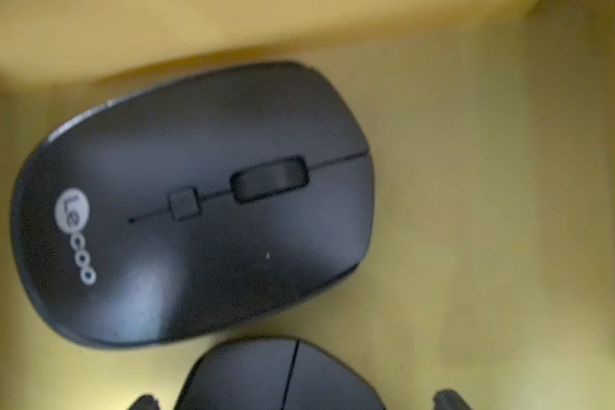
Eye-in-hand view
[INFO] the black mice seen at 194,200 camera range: 0.10 m.
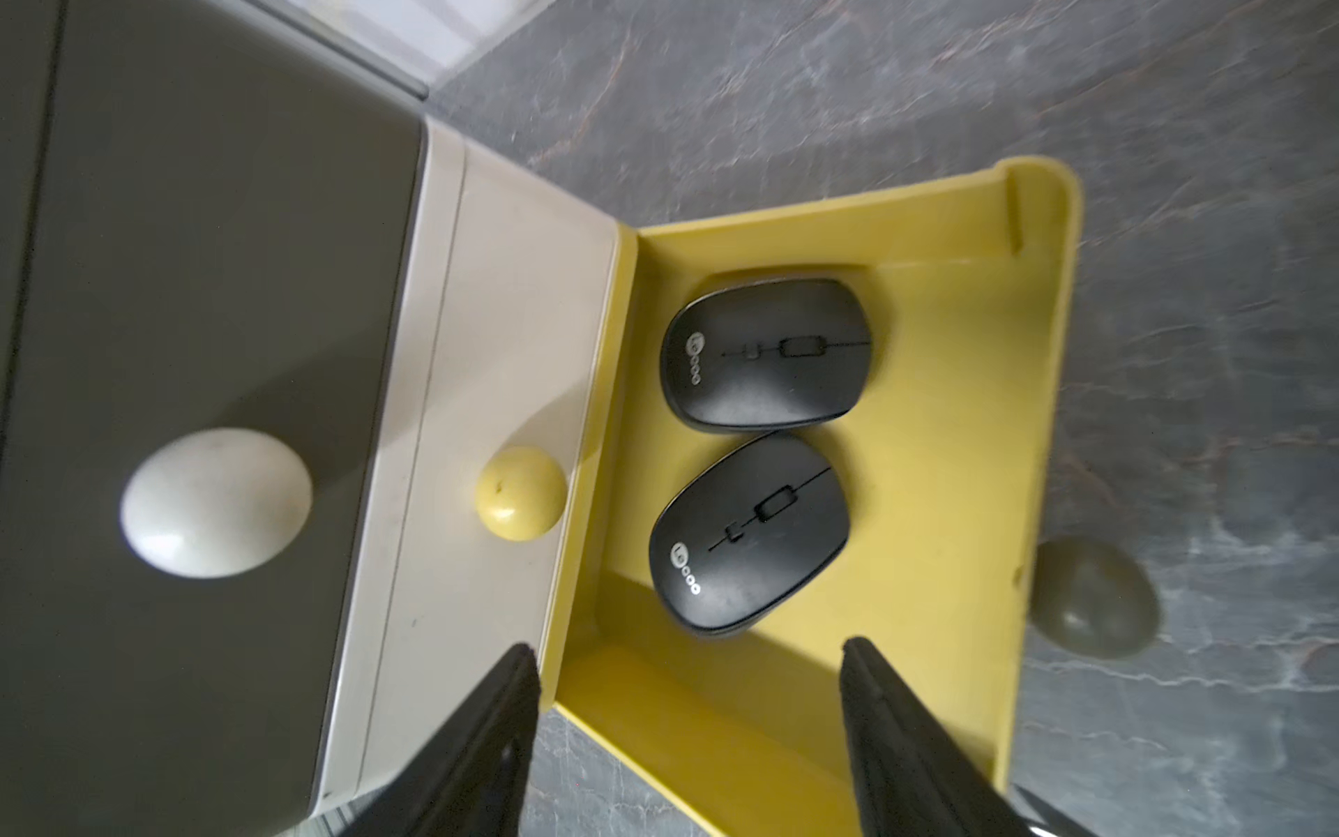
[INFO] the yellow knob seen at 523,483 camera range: 0.15 m.
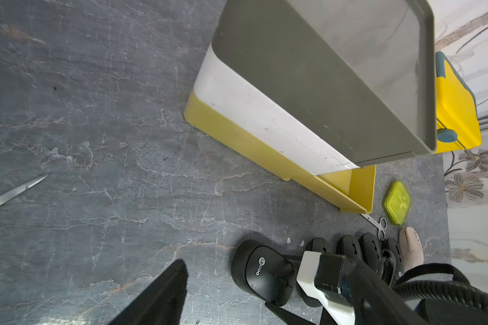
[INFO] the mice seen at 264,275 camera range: 0.26 m.
